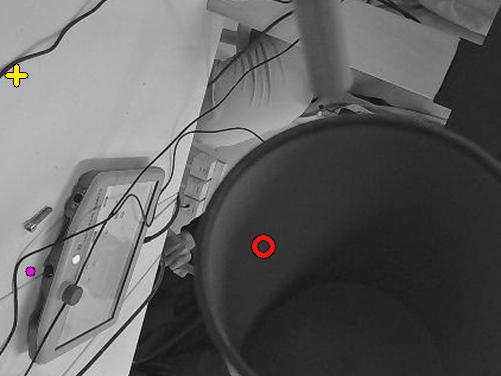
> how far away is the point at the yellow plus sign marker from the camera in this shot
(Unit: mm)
583 mm
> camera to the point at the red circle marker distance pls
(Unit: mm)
156 mm
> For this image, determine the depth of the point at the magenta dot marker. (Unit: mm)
749 mm
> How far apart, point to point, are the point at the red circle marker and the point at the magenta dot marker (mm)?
667 mm
